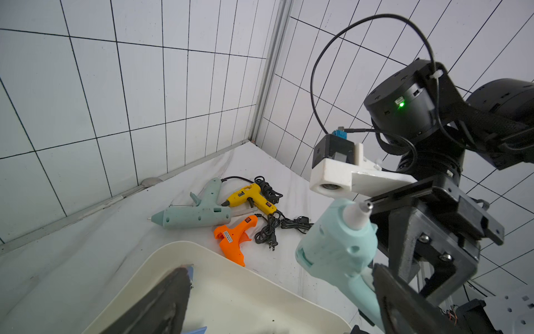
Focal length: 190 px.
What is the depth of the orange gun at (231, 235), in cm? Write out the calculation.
Physical size ≈ 8.0 cm
Endpoints: (214, 231), (248, 240)
Size in pixels = √((248 - 214)² + (240 - 231)²) = 35 px
Depth = focal length × physical size / size in pixels = 190 × 8.0 / 35 = 43.4 cm
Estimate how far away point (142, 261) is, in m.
0.346
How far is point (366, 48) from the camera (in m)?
0.523
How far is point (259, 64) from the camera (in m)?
0.648
